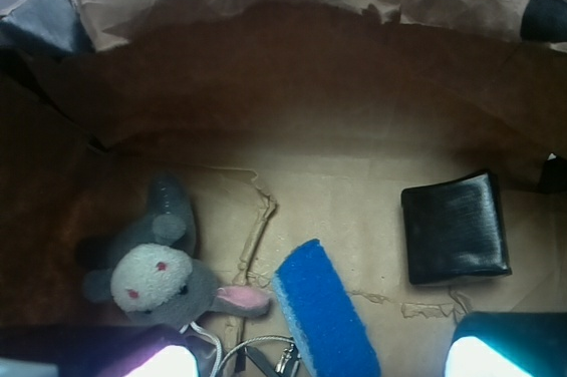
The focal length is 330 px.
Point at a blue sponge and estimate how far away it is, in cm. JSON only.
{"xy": [326, 326], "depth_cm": 13.8}
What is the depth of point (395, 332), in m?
0.160
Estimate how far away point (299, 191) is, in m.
0.176
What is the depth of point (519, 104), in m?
0.118
